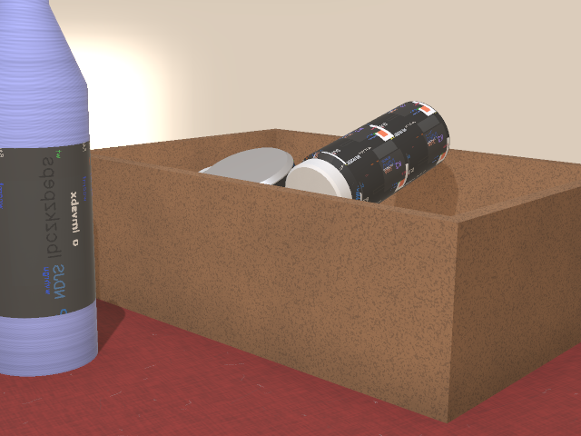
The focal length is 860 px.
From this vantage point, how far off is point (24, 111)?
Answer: 52.6 cm
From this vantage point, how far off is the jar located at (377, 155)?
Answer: 65.5 cm
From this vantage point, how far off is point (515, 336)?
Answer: 55.2 cm
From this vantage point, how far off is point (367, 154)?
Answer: 65.0 cm
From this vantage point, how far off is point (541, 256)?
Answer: 56.3 cm
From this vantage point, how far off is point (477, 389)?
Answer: 52.3 cm
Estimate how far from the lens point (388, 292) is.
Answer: 51.6 cm
